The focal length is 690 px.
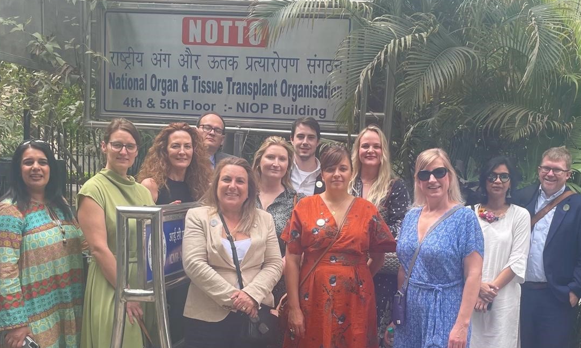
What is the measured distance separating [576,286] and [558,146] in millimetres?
1030

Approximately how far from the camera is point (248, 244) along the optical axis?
3.64 meters

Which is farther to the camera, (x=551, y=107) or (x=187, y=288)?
(x=551, y=107)

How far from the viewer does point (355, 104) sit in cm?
519

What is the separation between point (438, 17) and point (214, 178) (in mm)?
2574

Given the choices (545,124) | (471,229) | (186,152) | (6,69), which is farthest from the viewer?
(6,69)

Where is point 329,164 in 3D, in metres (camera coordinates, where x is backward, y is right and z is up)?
(-3.93, 0.22, 0.05)

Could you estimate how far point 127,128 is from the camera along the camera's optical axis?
394cm

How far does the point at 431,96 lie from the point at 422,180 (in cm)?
141

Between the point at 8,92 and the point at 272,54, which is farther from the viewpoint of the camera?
the point at 8,92

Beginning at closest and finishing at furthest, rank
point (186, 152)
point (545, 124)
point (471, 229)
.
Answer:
point (471, 229), point (186, 152), point (545, 124)

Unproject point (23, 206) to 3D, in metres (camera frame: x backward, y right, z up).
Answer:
(-3.71, -1.44, -0.17)

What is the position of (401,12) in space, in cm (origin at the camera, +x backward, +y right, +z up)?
(-539, 86, 125)

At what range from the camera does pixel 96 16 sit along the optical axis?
224 inches

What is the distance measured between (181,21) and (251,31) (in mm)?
596

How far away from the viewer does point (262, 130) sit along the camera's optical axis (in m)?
5.57

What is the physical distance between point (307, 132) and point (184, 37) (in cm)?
169

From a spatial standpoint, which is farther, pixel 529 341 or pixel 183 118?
pixel 183 118

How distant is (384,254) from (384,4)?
2.23m

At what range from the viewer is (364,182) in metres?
4.44

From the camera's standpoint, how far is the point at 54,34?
523 centimetres

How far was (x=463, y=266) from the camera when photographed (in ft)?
12.1

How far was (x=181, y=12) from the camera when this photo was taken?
5.62m
